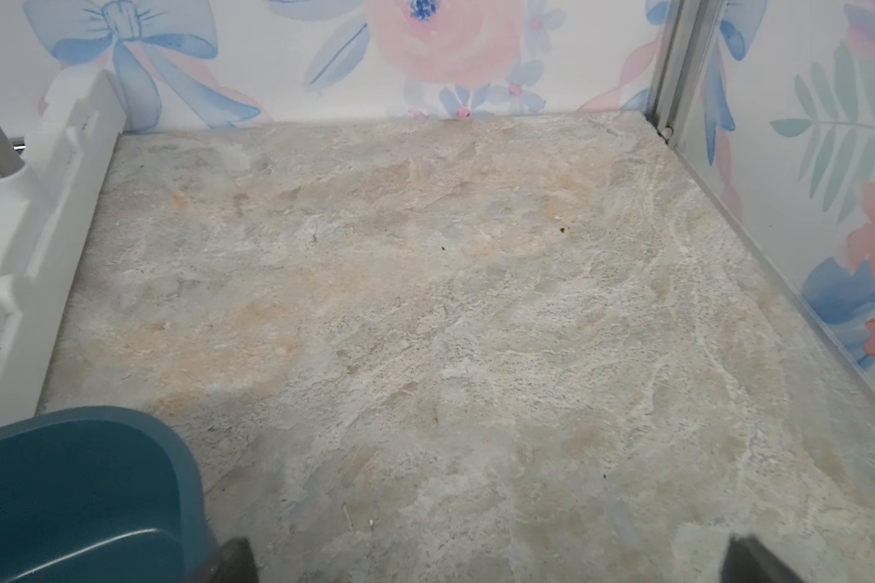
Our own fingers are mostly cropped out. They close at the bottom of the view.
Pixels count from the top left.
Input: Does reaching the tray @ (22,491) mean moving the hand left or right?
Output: left
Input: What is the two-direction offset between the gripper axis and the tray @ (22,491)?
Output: 17.9 cm left / 5.6 cm down.
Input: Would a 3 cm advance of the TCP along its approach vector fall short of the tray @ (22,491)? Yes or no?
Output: Yes.
